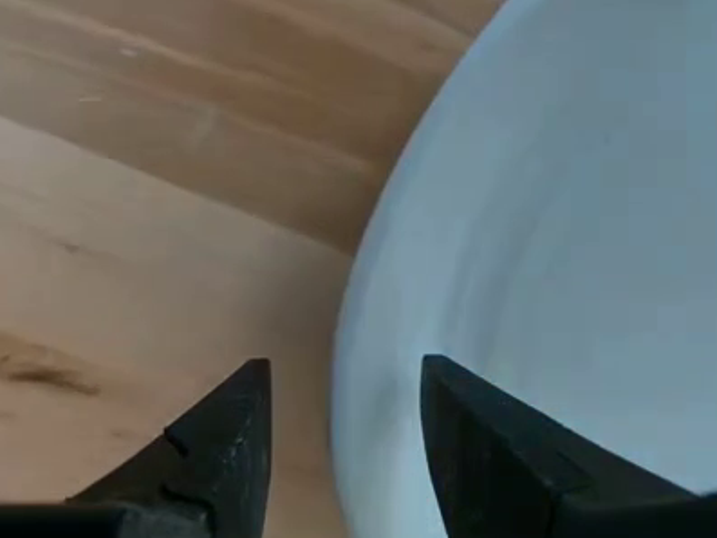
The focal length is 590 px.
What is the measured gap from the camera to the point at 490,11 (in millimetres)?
104

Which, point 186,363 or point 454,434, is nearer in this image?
point 454,434

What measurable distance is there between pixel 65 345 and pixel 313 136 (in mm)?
68

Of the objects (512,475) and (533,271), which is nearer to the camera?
(512,475)

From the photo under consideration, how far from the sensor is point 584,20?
0.342 ft

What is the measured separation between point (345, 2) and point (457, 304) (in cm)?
6.0

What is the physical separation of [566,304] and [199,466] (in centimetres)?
8.6

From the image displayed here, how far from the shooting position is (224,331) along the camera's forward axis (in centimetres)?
12.1

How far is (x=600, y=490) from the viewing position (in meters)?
0.064

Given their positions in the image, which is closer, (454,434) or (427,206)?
(454,434)

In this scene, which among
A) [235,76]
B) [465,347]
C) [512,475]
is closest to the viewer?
[512,475]

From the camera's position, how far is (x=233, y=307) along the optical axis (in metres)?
0.119

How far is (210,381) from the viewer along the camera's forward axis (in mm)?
125

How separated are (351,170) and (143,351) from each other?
5.8 cm

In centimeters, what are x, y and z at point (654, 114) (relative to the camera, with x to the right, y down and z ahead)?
(5.3, -2.8, 11.3)

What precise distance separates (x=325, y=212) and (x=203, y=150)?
2.6 centimetres

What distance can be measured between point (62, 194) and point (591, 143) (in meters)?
0.100

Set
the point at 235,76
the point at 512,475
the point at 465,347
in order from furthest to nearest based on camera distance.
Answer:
the point at 465,347 → the point at 235,76 → the point at 512,475

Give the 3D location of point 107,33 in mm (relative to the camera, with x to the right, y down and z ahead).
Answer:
(-44, -41, 98)

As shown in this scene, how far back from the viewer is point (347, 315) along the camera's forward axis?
0.387 feet

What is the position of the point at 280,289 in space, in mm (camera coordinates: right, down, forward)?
(-16, 4, 119)

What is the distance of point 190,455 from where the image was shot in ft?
0.216

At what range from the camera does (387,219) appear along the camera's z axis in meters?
0.111
